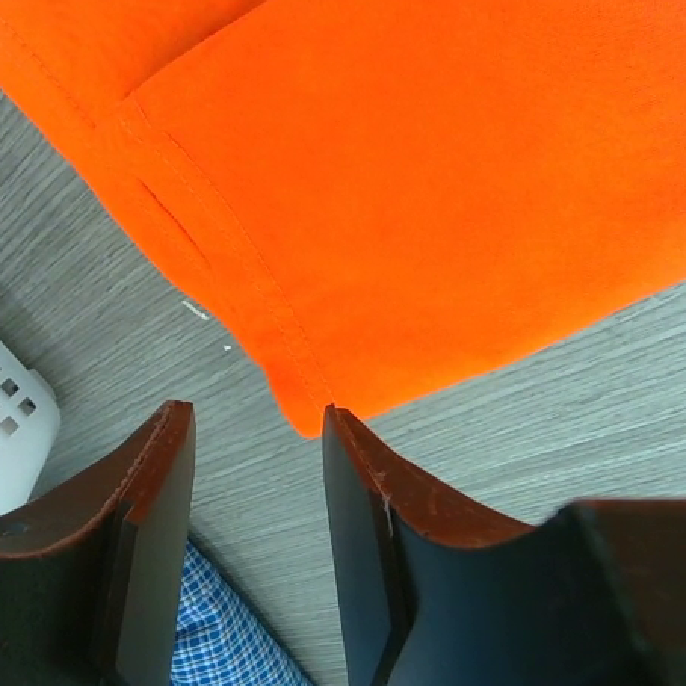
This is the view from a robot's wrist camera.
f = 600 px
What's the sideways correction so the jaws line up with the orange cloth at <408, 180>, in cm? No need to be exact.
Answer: right: 4 cm
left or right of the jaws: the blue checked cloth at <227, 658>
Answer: left
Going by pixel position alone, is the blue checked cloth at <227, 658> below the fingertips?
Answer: yes
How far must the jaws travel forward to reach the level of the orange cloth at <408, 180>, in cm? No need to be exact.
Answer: roughly 5 cm
